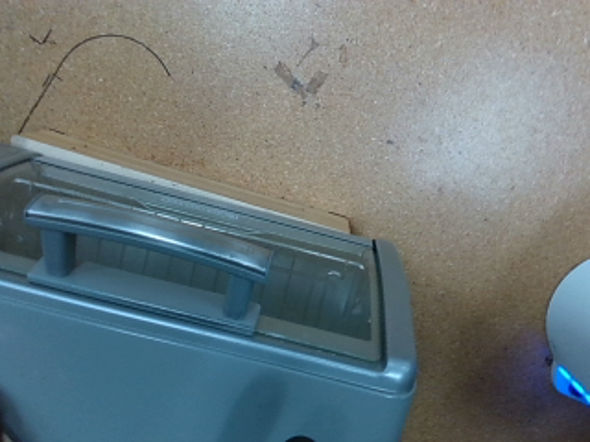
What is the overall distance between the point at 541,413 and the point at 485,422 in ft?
0.185

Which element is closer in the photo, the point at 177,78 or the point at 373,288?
the point at 373,288

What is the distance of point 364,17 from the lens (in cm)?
51.0

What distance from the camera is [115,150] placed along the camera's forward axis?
0.545m

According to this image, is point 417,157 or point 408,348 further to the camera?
point 417,157

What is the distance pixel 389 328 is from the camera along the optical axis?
0.343 m

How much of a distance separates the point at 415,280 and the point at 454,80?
7.67 inches

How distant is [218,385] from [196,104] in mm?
299

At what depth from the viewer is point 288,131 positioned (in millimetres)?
534

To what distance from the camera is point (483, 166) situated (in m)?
0.533

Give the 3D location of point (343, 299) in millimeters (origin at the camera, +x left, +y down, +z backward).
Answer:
(-30, 61, -430)

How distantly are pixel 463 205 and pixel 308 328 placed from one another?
0.269 metres

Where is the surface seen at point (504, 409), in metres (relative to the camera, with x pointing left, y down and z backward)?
(-0.205, 0.195, -0.584)

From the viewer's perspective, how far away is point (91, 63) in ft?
1.737

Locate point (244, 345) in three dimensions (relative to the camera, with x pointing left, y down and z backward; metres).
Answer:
(0.034, 0.070, -0.316)

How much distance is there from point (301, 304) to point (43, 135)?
28.4 cm

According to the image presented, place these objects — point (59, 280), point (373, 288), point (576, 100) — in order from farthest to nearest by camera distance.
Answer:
point (576, 100) → point (373, 288) → point (59, 280)

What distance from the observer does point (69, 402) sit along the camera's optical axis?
32.5 cm

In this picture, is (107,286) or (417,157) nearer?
(107,286)

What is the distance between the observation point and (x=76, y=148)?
50.3cm

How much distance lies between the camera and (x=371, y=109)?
1.726 feet

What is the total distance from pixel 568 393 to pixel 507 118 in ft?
0.888

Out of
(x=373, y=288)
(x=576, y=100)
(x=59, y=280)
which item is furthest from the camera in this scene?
(x=576, y=100)
